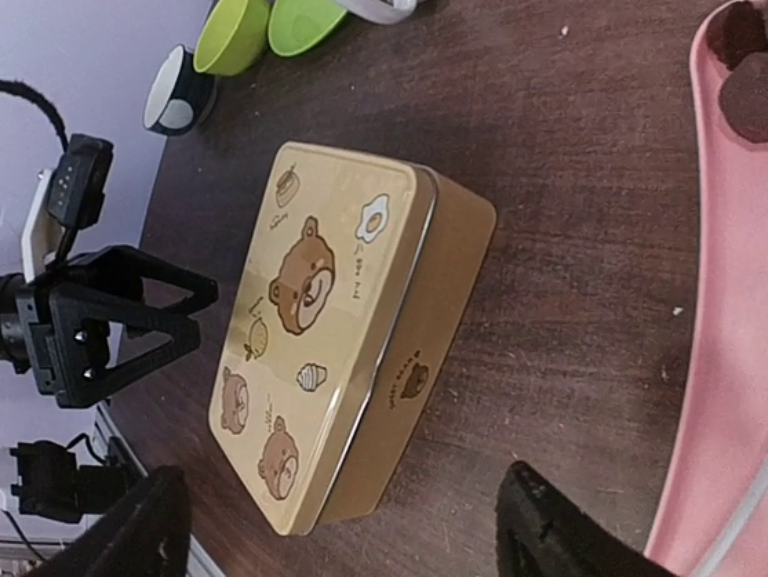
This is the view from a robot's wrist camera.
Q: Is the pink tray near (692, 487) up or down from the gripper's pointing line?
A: down
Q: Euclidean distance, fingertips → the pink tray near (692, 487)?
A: 13.6 cm
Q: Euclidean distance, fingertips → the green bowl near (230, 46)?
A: 42.6 cm
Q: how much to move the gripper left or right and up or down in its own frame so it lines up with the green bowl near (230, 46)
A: left 10.4 cm / up 9.3 cm
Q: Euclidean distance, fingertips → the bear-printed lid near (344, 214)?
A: 14.0 cm
